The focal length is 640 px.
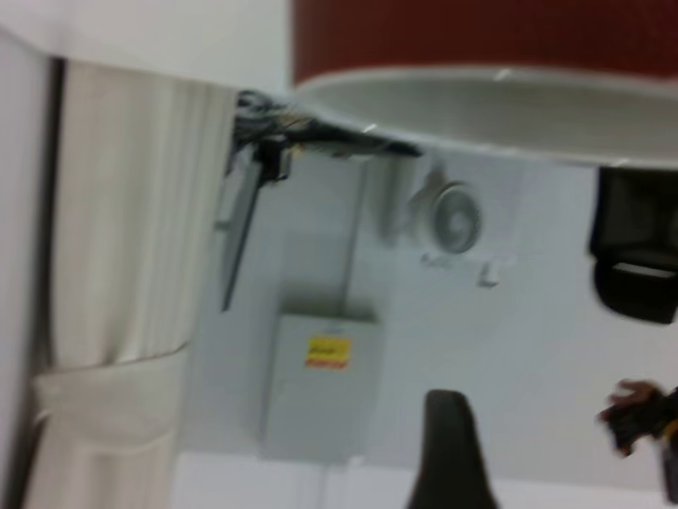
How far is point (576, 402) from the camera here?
10.365 ft

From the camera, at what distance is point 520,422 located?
10.336 ft

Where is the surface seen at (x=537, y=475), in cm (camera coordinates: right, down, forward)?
(100.4, 106.2, 320.3)

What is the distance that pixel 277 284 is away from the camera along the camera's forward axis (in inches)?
116.91

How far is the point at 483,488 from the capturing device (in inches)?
3.49

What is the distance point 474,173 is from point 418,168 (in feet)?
0.804

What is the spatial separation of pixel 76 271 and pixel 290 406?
7.984ft

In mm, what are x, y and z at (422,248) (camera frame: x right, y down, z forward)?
(384, -50, 2795)

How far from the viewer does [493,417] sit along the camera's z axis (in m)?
3.133

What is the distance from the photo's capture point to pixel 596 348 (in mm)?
3120

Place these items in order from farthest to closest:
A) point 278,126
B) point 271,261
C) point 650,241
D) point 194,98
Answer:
point 271,261, point 650,241, point 278,126, point 194,98

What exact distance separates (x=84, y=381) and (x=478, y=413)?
8.755 feet

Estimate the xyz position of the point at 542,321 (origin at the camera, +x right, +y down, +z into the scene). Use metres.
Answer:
(0.992, 0.293, 3.074)

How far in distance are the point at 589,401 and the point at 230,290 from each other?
2.285 meters

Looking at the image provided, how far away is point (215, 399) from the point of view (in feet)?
9.898

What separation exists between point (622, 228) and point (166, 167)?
1.944 meters

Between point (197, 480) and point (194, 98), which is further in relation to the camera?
point (197, 480)

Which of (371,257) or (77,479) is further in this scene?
(371,257)

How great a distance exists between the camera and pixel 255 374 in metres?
3.017

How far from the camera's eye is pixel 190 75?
0.628m

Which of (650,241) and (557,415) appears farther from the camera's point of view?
(557,415)

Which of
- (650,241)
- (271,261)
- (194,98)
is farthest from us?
(271,261)

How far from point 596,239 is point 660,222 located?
240mm
